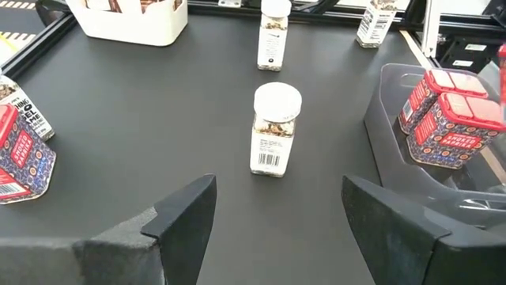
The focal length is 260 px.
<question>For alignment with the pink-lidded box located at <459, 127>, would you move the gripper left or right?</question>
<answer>right</answer>
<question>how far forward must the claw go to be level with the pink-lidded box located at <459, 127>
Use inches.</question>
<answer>6.9</answer>
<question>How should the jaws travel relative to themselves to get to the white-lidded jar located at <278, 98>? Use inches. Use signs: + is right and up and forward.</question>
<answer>(0.5, 0.5, 5.8)</answer>
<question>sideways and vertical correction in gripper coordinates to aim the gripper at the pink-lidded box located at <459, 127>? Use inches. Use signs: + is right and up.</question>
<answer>(8.5, -0.8)</answer>
